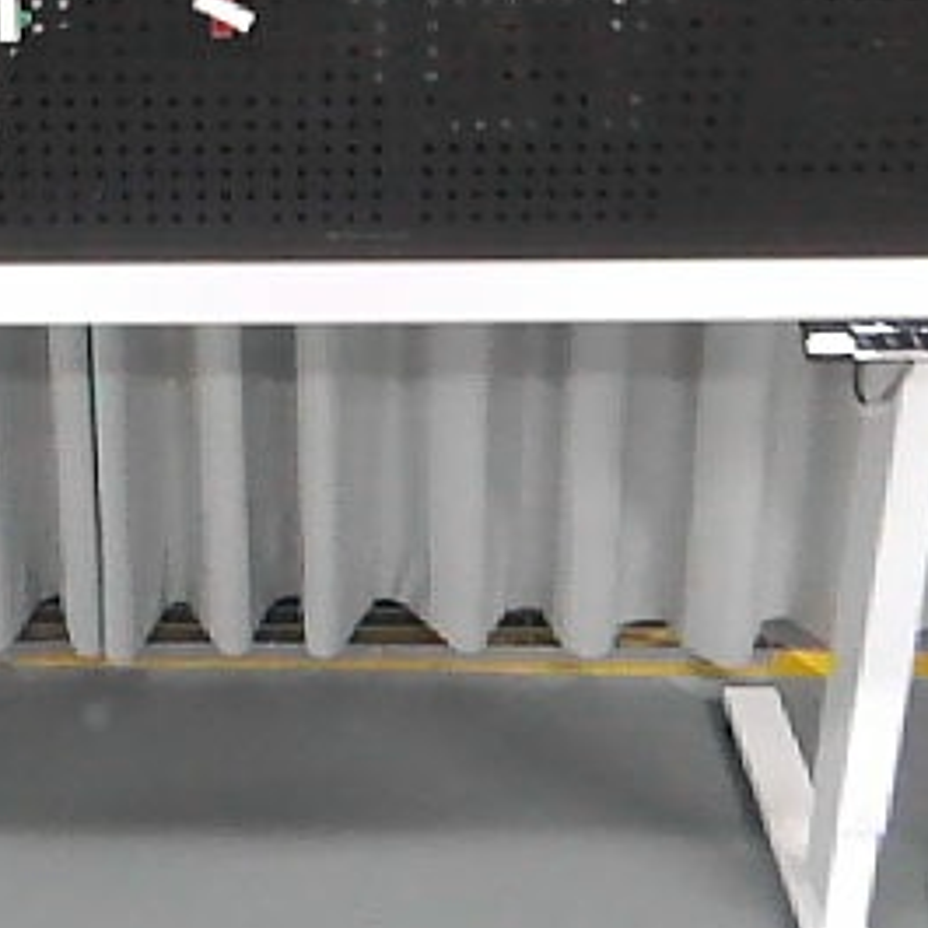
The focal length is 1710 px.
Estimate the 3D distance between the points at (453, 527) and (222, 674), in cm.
34.1
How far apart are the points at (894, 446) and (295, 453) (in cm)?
74.6
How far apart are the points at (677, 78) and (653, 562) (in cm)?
112.4
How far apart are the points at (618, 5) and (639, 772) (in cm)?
113.2
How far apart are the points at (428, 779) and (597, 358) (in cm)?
50.3
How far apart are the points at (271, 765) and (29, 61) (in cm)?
113.7
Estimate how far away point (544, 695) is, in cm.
202.3
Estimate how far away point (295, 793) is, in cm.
188.7
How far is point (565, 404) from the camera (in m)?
1.911
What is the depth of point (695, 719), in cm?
196.4
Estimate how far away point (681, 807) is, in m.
1.855
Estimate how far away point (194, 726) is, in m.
1.978
